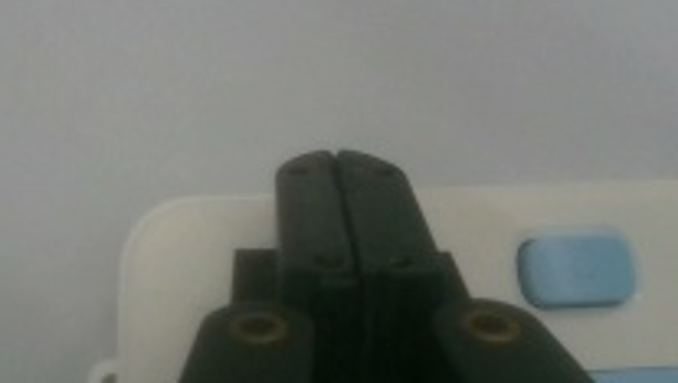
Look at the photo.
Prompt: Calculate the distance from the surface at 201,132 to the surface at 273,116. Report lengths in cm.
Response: 1.6 centimeters

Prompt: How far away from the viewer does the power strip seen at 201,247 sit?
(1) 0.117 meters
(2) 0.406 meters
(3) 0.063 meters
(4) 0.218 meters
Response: 1

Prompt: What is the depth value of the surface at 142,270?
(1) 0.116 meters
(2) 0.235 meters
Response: 1

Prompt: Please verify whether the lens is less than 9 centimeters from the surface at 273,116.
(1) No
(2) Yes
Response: 1

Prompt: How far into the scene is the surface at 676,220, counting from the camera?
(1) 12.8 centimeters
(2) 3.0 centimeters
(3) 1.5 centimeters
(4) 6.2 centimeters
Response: 1

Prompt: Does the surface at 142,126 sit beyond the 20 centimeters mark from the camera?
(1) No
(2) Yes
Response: 1

